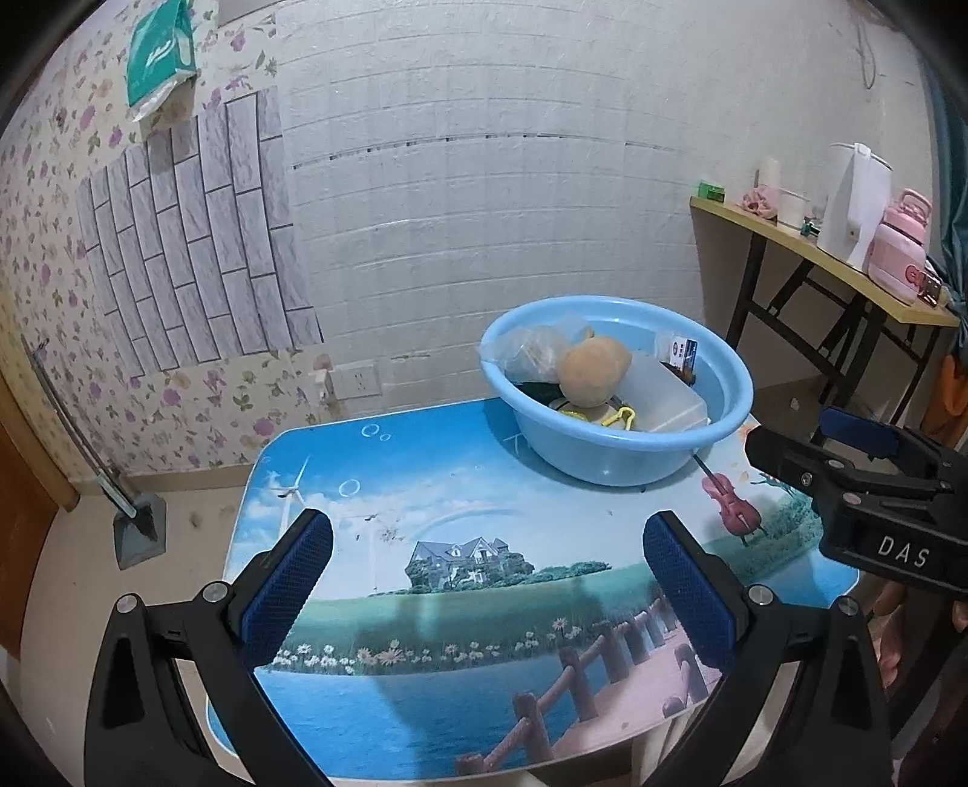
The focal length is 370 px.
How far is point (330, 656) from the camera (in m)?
0.200
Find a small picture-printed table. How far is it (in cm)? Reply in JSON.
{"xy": [460, 582], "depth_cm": 25.2}
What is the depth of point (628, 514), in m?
0.289
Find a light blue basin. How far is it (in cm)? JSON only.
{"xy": [720, 379], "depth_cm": 31.5}
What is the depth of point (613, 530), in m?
0.279
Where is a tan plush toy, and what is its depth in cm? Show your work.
Position in the image: (590, 370)
Opposite edges: (565, 398), (621, 342)
Apparent size = √((621 - 565)² + (398 - 342)²) = 79 px
Real size ≈ 6.2 cm
Depth = focal length · real size / apparent size = 370 · 6.2 / 79 = 29.0 cm
